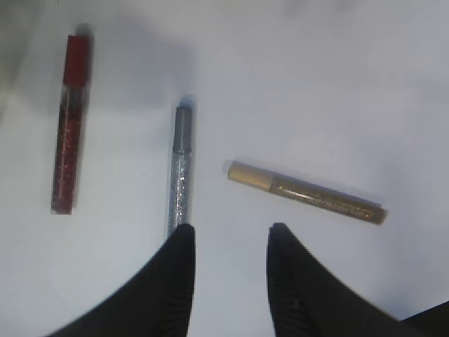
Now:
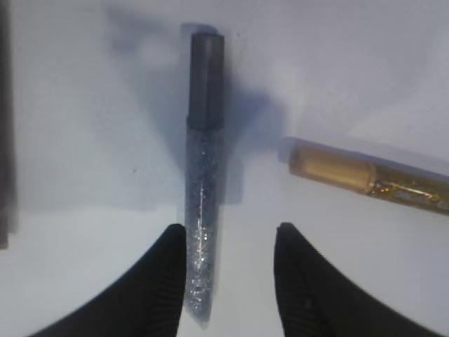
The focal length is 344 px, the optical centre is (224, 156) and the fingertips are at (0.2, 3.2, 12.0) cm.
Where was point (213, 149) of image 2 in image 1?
[186, 163]
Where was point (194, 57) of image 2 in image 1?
[177, 117]
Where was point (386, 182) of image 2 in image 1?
[278, 185]
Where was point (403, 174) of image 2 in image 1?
[288, 182]
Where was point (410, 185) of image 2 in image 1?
[291, 188]
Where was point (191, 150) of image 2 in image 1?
[174, 164]
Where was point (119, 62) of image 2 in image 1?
[140, 116]
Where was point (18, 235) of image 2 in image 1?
[77, 208]
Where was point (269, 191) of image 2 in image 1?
[217, 189]
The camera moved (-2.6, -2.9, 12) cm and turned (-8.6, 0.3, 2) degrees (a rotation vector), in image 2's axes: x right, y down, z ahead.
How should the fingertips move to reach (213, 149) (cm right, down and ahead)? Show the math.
Match in image 1: (186, 163)
Lens distortion: small
With the camera's turn undone = (186, 163) rotated by (8.6, -0.3, -2) degrees = (183, 112)
Disparity in y = 112 - 149 = -37 px
Pixels from centre = 112 - 156 = -44 px
Depth = (focal length * move down - pixels from centre * move ahead) / disparity = (344 * (-2.9) - (-44) * 12) / (-37) = (-997.6 - (-528)) / (-37) = -469.6 / (-37) = 12.7 cm
Right of the camera = (x - centre x) * depth / focal length = (213 - 224) * 12.7 / 344 = -0.4 cm
Down from the camera = (y - centre y) * depth / focal length = (149 - 156) * 12.7 / 344 = -0.3 cm
From the fingertips = (right, down, depth) - fingertips = (-0.4, -0.3, 12.7) - (0.2, 3.2, 12.0) = (-0.6, -3.5, 0.7) cm
If I closed now, would that point be between the fingertips? no
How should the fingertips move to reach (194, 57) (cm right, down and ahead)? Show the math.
Match in image 1: (177, 117)
Lens distortion: small
With the camera's turn undone = (177, 117) rotated by (8.6, -0.3, -2) degrees = (171, 65)
Disparity in x = 171 - 194 = -23 px
Pixels from centre = 171 - 224 = -53 px
Depth = (focal length * move right - pixels from centre * move ahead) / disparity = (344 * (-2.6) - (-53) * 12) / (-23) = (-894.4 - (-636)) / (-23) = -258.4 / (-23) = 11.2 cm
Right of the camera = (x - centre x) * depth / focal length = (194 - 224) * 11.2 / 344 = -1.0 cm
Down from the camera = (y - centre y) * depth / focal length = (57 - 156) * 11.2 / 344 = -3.2 cm
From the fingertips = (right, down, depth) - fingertips = (-1.0, -3.2, 11.2) - (0.2, 3.2, 12.0) = (-1.2, -6.4, -0.8) cm
If I closed now, would that point be between the fingertips? no
